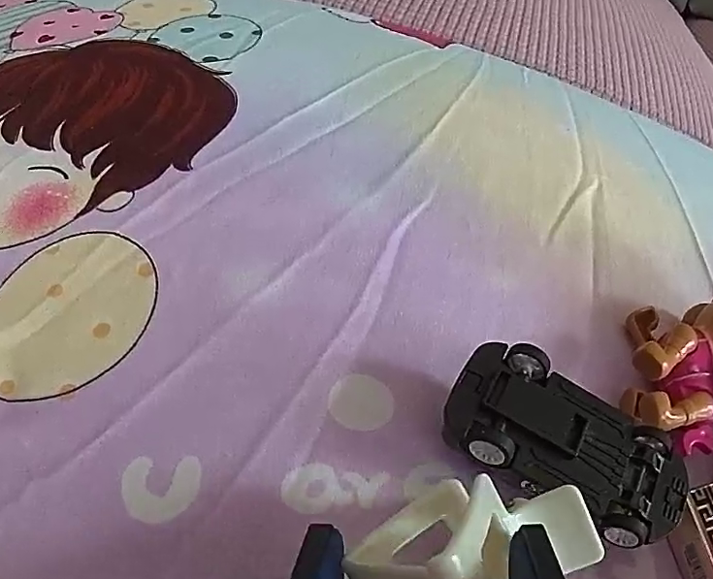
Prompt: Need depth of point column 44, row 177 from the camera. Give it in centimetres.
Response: Around 20.6 cm

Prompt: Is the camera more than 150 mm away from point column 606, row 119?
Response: Yep

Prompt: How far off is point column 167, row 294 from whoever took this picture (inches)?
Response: Around 7.2 in

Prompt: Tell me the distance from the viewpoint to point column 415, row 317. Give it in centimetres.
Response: Around 19.1 cm

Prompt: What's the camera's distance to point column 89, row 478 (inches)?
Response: Around 5.5 in

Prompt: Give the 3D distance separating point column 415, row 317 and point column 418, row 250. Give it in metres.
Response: Around 0.030 m

